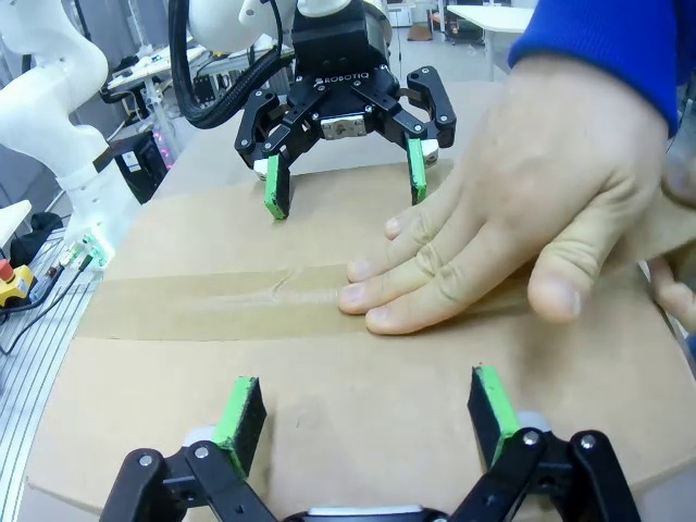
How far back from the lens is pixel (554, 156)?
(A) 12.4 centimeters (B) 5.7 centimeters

(A)

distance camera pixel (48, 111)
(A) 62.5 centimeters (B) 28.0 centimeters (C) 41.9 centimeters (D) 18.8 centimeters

(C)

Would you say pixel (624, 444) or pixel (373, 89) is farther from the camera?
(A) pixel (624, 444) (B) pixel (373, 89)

(B)

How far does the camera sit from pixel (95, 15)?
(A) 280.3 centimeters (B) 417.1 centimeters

(A)

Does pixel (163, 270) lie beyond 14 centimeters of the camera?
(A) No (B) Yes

(B)

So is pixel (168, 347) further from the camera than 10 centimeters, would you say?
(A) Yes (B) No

(A)

